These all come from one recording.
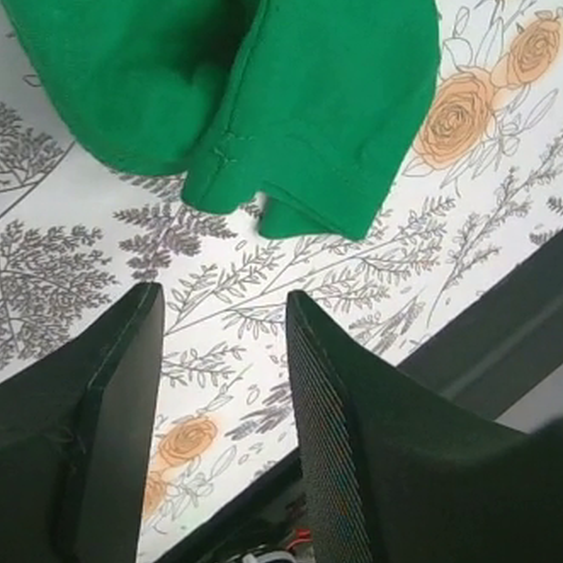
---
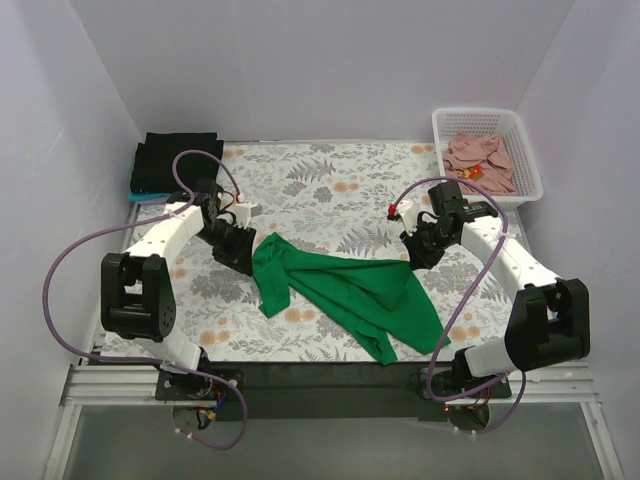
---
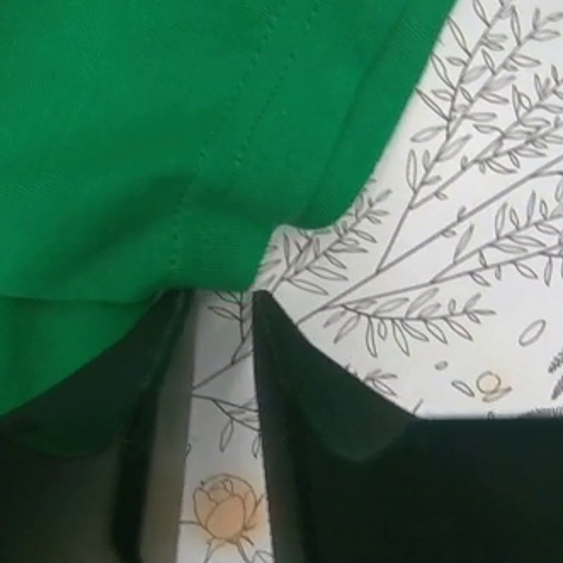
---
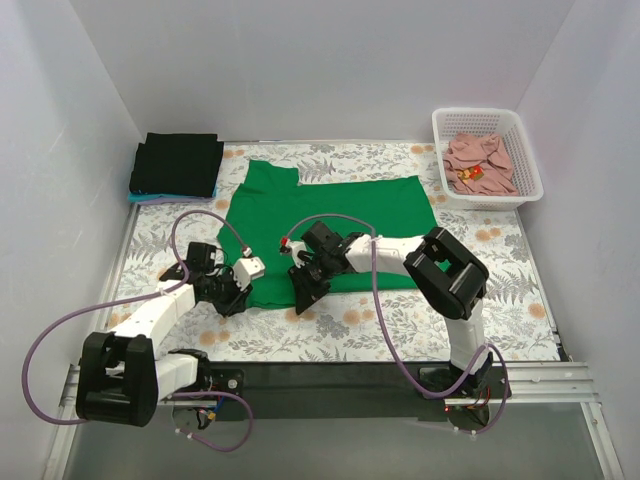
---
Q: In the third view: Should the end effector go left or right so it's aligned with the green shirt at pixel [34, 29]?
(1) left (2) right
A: 1
